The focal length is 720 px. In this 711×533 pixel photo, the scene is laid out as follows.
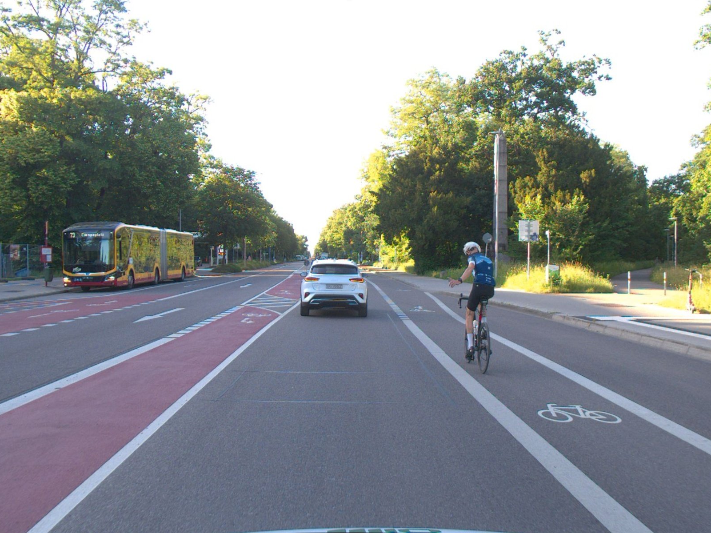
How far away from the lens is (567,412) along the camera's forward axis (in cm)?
752

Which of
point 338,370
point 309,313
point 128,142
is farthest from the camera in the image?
point 128,142

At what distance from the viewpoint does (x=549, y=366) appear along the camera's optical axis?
10.7m

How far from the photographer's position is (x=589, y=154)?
6020 cm

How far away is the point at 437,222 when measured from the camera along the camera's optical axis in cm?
5934

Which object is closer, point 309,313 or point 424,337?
point 424,337

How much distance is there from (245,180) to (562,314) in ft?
198

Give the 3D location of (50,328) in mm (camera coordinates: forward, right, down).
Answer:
(16227, -6926, 1330)

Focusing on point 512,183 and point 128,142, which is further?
point 512,183

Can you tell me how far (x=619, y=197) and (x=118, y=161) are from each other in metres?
40.3

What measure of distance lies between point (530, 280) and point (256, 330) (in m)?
22.5

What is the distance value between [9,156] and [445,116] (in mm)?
44007

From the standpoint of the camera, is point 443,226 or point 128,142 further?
point 443,226

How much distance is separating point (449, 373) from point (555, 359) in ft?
8.18

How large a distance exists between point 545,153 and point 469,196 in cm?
745

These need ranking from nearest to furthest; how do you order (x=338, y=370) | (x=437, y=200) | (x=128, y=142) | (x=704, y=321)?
(x=338, y=370)
(x=704, y=321)
(x=128, y=142)
(x=437, y=200)

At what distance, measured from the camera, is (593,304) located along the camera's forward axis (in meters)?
24.9

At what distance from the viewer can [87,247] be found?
34.0m

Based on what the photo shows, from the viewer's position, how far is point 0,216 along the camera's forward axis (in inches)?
2312

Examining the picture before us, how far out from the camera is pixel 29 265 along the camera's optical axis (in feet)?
136

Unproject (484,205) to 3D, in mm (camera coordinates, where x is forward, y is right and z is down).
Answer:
(62128, 11134, -5032)

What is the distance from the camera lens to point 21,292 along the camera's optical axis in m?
32.9

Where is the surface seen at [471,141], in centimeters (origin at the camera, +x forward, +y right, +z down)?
(6578, 1058, -1089)
